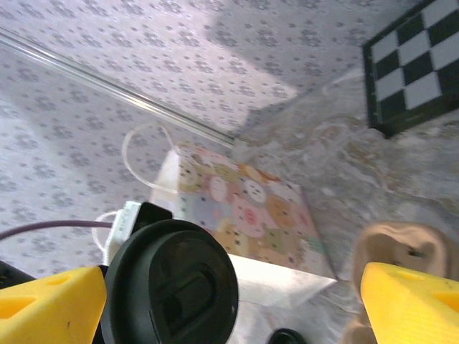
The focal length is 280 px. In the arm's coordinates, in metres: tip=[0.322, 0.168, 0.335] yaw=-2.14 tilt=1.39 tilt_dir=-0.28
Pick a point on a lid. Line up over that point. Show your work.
Lid: at (173, 293)
Going straight down, the gripper lands: right of the image
Offset right in the image ~ -0.066 m
Offset up in the image ~ 0.018 m
Image right, in the arm's axes = (cos(yaw), sin(yaw)) = (cos(-2.14), sin(-2.14)) = (-0.539, -0.842)
Image up, in the arm's axes = (-sin(yaw), cos(yaw)) = (0.842, -0.539)
Move = offset right * image right + offset up * image up = -0.066 * (-0.539, -0.842) + 0.018 * (0.842, -0.539) = (0.051, 0.046) m
New position = tip + move = (0.322, 0.168) + (0.051, 0.046) = (0.373, 0.214) m
Distance to move = sqrt(0.051**2 + 0.046**2) = 0.069 m
Lined up before the move (within 0.02 m)? 0.069 >= 0.02, so no
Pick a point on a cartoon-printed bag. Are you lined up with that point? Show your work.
Cartoon-printed bag: at (254, 211)
Going straight down, the gripper lands: right of the image
Offset right in the image ~ -0.188 m
Offset up in the image ~ 0.212 m
Image right, in the arm's axes = (cos(yaw), sin(yaw)) = (cos(-2.14), sin(-2.14)) = (-0.539, -0.842)
Image up, in the arm's axes = (-sin(yaw), cos(yaw)) = (0.842, -0.539)
Move = offset right * image right + offset up * image up = -0.188 * (-0.539, -0.842) + 0.212 * (0.842, -0.539) = (0.280, 0.044) m
New position = tip + move = (0.322, 0.168) + (0.280, 0.044) = (0.602, 0.212) m
Distance to move = sqrt(0.280**2 + 0.044**2) = 0.283 m
Lined up (within 0.02 m)? 0.283 >= 0.02, so no
